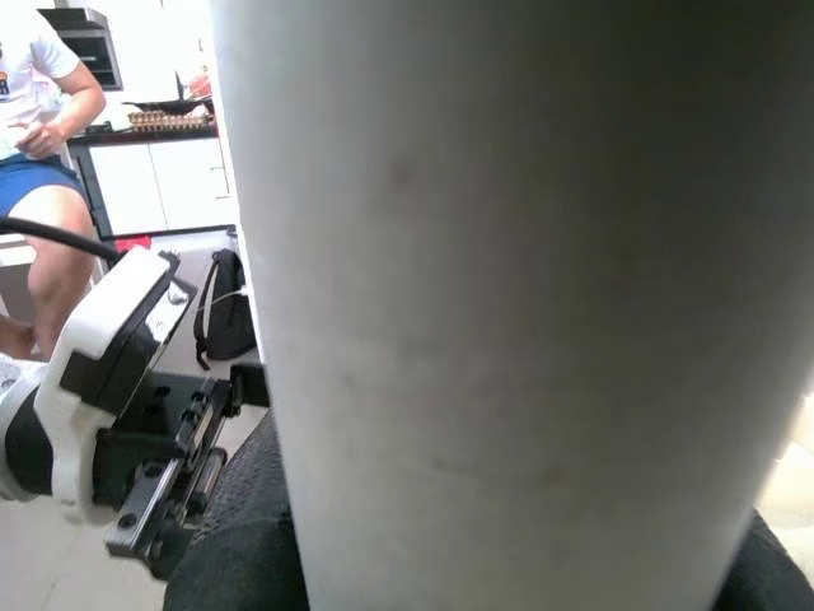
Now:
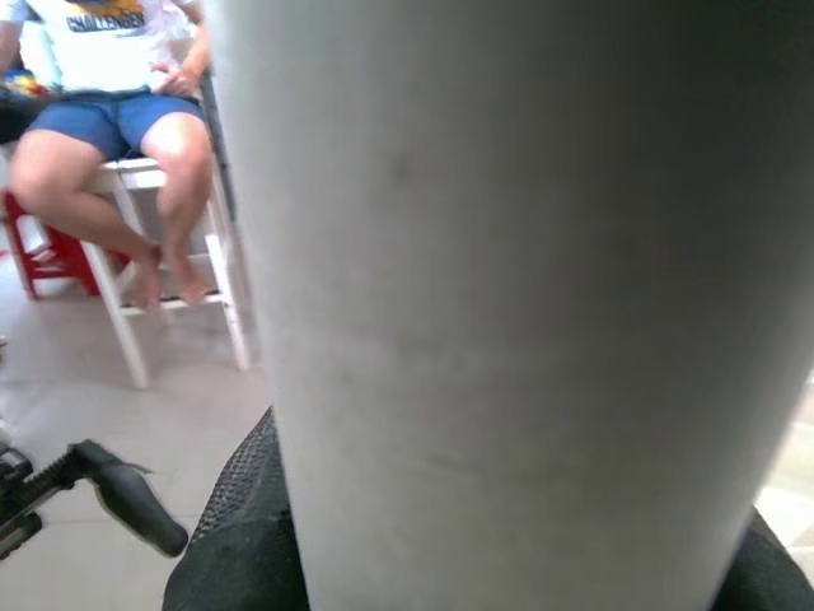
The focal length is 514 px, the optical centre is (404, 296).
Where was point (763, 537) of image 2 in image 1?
on the gripper
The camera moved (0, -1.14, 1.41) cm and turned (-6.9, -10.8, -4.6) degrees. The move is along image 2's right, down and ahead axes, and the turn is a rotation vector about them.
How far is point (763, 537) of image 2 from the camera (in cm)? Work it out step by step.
In image 1: it moves with the camera, so can't triangulate
Depth ≈ 7.1 cm
